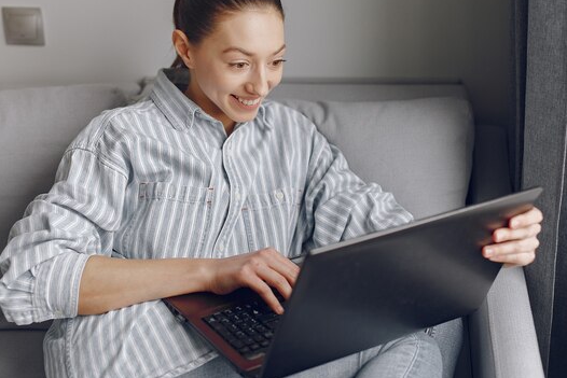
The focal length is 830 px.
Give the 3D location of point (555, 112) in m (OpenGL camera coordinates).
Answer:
(0.43, 0.12, -1.32)

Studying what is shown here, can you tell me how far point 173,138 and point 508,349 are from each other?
2.07 ft

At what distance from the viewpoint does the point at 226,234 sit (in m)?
1.40

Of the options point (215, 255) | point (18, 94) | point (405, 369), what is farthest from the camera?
point (18, 94)

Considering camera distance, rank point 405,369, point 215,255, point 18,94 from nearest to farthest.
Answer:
point 405,369, point 215,255, point 18,94

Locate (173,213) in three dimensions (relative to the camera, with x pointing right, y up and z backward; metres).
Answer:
(-0.18, -0.04, -1.37)

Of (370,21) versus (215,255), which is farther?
(370,21)

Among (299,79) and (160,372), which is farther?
(299,79)

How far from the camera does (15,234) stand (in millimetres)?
1292

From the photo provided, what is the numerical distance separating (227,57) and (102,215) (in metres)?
0.32

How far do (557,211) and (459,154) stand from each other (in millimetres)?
268

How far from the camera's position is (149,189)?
1372 millimetres

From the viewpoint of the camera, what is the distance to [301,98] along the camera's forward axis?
1713 mm

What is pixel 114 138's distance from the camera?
53.3 inches

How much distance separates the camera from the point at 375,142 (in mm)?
1561

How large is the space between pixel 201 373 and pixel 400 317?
0.31 metres

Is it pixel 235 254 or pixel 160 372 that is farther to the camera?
pixel 235 254

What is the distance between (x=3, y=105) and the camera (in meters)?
1.62

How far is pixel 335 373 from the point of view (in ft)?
3.99

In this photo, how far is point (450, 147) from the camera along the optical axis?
1.57m

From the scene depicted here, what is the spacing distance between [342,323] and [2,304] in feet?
1.74

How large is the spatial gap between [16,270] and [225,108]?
1.38 feet

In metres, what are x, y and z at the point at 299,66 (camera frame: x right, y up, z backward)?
(0.03, 0.27, -1.84)
